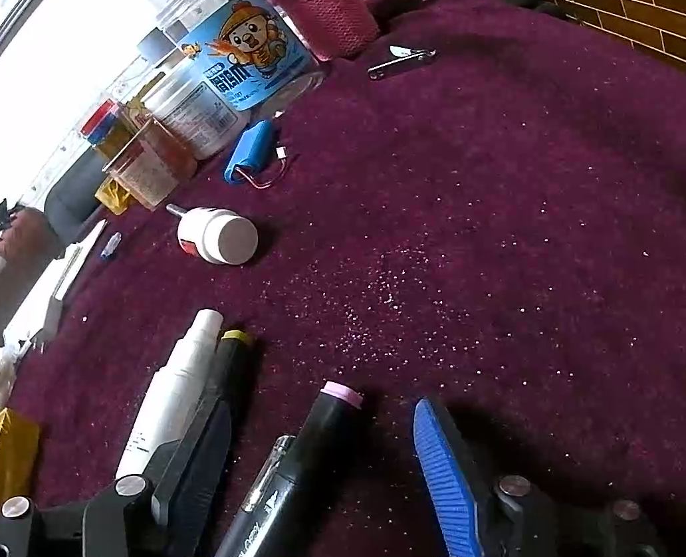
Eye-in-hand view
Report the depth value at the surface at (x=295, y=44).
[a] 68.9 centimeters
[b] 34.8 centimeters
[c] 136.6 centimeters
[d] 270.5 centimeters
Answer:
b
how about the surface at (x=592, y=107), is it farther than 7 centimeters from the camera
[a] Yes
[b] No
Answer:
a
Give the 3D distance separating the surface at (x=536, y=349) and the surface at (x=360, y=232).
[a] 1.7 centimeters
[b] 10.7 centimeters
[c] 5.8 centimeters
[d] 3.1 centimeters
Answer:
b
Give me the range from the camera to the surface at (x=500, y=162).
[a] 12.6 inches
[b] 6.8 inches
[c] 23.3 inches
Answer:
b
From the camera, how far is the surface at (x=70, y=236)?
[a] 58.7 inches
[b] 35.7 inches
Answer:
a
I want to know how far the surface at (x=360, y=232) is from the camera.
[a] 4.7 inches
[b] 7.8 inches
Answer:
b
